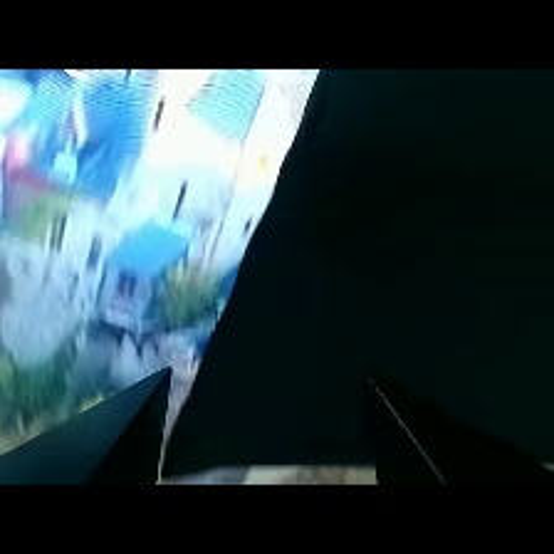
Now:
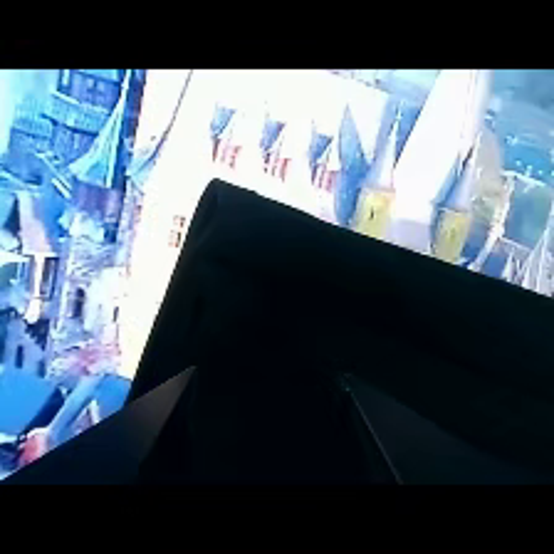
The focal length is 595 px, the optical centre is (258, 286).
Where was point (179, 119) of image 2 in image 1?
out of view
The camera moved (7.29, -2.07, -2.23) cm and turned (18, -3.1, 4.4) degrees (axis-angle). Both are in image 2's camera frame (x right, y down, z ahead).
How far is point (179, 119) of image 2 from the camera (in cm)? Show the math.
Same point in image 1: out of view, so can't triangulate
Estimated depth ≈ 25.8 cm
